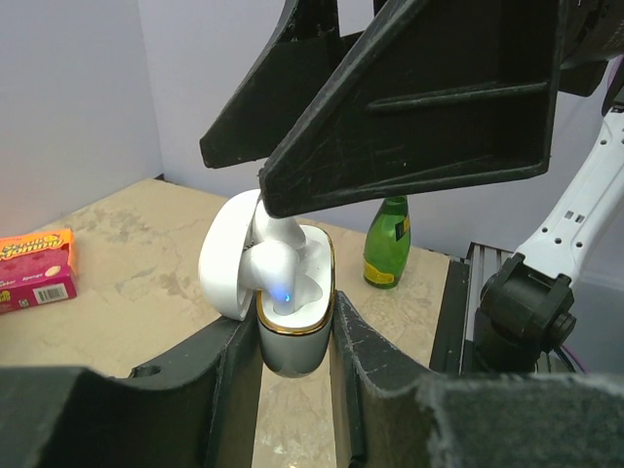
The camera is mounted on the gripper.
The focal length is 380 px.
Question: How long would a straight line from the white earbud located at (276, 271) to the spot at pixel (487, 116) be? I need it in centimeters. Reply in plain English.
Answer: Straight line: 7.5 cm.

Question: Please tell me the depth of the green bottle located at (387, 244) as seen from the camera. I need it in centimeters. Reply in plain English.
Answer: Estimated at 55.5 cm.

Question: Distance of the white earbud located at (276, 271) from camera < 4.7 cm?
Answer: nope

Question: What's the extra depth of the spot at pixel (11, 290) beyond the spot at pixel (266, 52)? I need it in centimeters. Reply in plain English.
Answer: My estimate is 32.0 cm.

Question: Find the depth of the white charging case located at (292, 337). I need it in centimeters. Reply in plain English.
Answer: Roughly 10.3 cm.

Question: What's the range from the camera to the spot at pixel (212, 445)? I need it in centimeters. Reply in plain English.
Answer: Approximately 6.5 cm.

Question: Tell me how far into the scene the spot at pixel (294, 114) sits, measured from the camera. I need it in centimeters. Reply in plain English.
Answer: That's 18.0 cm.

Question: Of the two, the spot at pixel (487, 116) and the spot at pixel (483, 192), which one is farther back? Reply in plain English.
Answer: The spot at pixel (483, 192).

